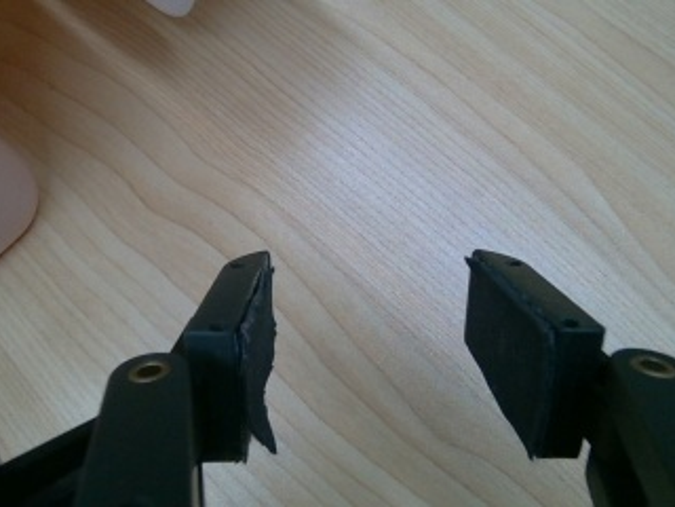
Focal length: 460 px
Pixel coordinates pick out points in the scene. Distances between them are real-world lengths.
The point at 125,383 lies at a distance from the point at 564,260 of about 15.3 centimeters.
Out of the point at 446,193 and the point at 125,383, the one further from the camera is the point at 446,193.
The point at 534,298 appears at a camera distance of 7.9 centimeters.
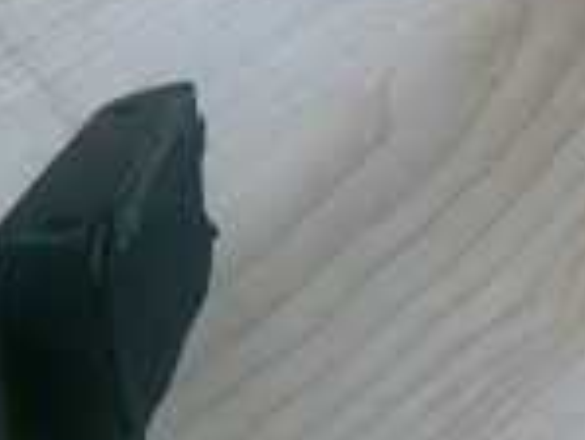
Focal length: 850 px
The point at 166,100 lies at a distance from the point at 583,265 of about 13.7 centimeters.
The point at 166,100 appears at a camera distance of 10.5 centimeters.
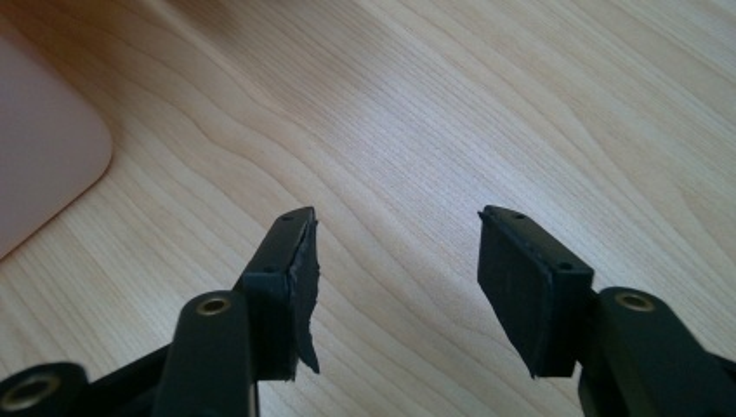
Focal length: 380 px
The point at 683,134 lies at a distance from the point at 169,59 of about 24.6 centimeters.
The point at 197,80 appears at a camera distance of 17.8 centimeters.
